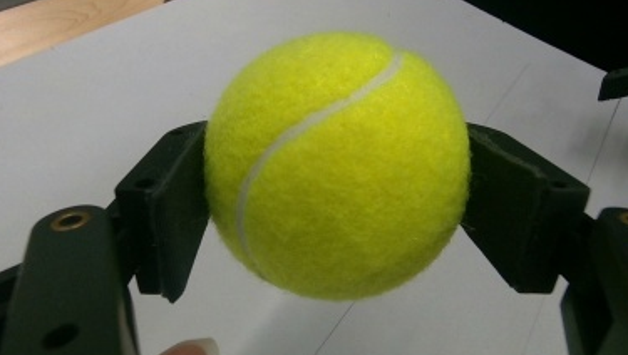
Query: Answer this for the image: pixel (x=52, y=111) closer to the camera than pixel (x=380, y=241)?
Result: no
Query: Does pixel (x=615, y=123) or pixel (x=131, y=99) sit farther from the camera? Tell me briefly.
Result: Pixel (x=615, y=123).
Query: Pixel (x=231, y=66) or pixel (x=459, y=144), which one's closer? Tell me briefly.
Result: Pixel (x=459, y=144), by the look of it.
Query: Where along the depth axis is pixel (x=528, y=238), counting from the camera? Tell me briefly.
Result: About 8.1 cm.
Query: How much distance lies between pixel (x=615, y=123) and pixel (x=380, y=241), point to point? Tell me briefly.
Result: Roughly 40.3 cm in a straight line.
